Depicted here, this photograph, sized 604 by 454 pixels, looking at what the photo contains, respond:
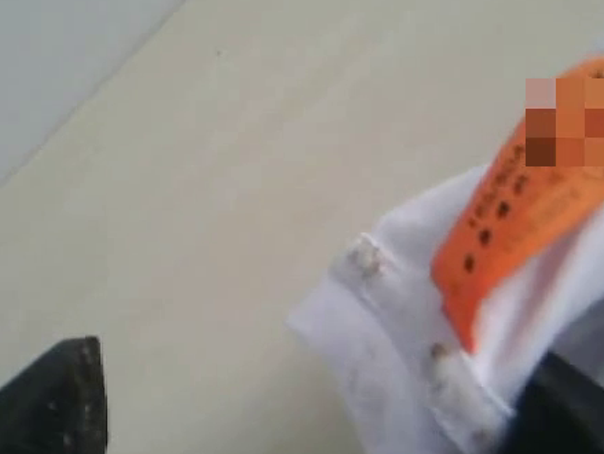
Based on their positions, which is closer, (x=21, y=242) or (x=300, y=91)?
(x=300, y=91)

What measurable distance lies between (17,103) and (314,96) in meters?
0.152

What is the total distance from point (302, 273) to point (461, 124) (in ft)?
0.239

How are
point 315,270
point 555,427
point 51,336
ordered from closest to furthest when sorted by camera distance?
point 555,427, point 315,270, point 51,336

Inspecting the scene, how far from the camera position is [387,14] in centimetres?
25.0

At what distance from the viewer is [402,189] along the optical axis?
8.82 inches

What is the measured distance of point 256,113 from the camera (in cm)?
27.0

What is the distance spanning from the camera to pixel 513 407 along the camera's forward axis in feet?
0.332

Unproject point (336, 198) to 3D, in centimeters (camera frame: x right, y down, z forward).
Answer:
(1.2, -1.0, 23.7)

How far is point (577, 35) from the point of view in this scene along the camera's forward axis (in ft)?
0.680

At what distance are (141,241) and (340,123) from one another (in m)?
0.100

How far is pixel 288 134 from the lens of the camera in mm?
258

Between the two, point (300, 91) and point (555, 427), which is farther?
point (300, 91)

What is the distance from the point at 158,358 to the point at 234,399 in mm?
40

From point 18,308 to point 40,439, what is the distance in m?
0.238

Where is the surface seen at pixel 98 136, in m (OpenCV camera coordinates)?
(-0.097, -0.043, 0.320)

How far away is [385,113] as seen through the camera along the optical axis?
23.7cm

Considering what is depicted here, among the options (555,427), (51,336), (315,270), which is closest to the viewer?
(555,427)

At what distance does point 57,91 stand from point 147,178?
0.240 feet

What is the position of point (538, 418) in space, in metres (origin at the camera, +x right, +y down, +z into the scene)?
(0.033, 0.026, 0.096)

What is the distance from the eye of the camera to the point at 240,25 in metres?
0.292

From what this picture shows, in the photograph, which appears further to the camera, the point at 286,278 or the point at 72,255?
the point at 72,255

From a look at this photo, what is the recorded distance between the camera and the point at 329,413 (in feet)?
0.702
